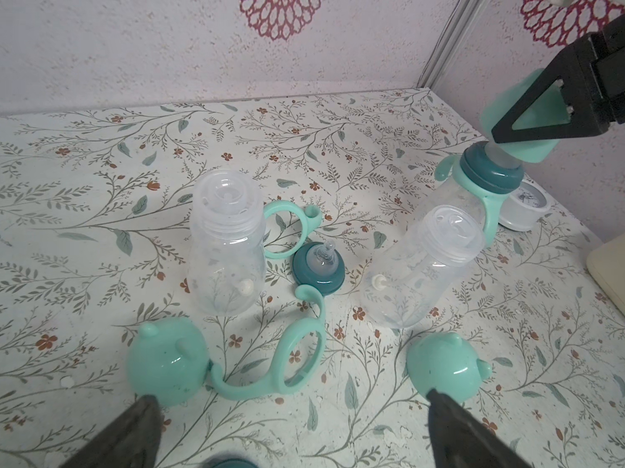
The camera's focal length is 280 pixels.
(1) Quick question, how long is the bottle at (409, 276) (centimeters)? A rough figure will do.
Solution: 14 cm
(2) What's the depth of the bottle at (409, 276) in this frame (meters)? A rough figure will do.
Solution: 0.27 m
